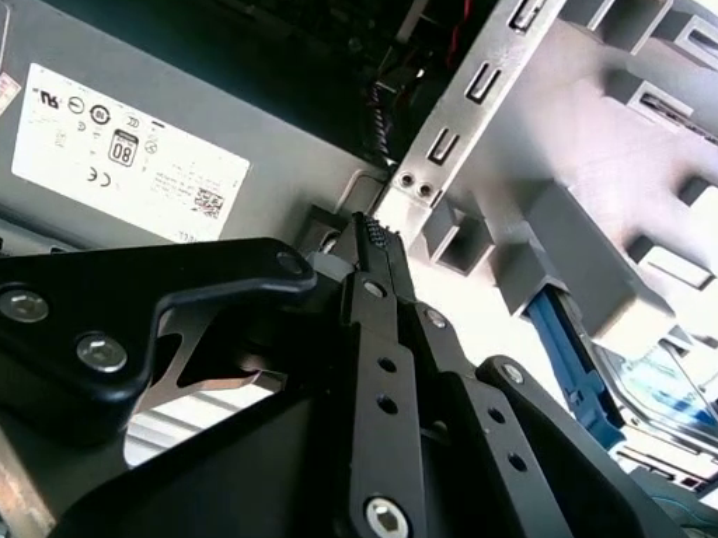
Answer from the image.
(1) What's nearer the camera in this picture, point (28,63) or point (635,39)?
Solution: Point (28,63)
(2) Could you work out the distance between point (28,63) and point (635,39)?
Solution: Around 27.1 centimetres
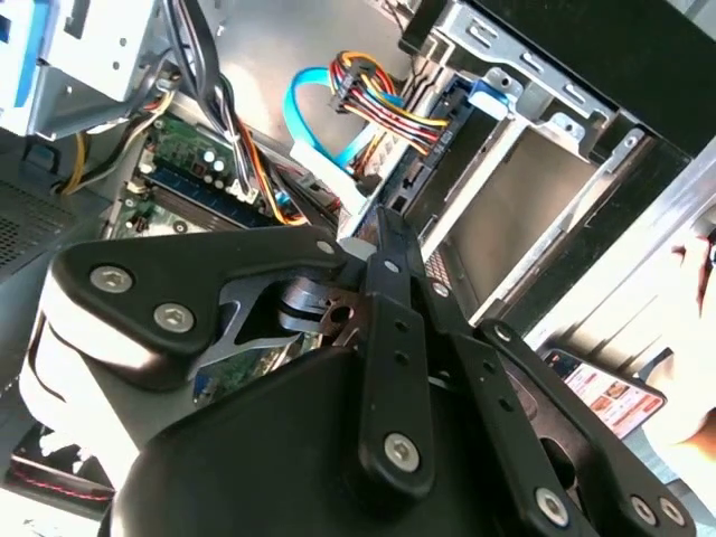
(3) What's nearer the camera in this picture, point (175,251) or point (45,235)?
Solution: Point (175,251)
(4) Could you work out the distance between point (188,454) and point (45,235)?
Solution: Around 31.1 centimetres
